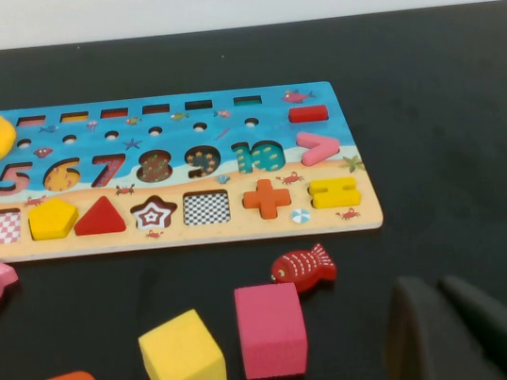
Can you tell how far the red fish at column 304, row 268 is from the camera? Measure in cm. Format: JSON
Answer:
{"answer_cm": 40.4}
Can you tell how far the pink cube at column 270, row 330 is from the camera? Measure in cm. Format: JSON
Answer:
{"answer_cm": 33.6}
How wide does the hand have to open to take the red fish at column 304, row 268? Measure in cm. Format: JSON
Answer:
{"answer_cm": 2.9}
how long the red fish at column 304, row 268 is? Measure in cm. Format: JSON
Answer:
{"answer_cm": 4.5}
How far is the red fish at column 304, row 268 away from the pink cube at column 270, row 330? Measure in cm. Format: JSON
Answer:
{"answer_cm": 7.9}
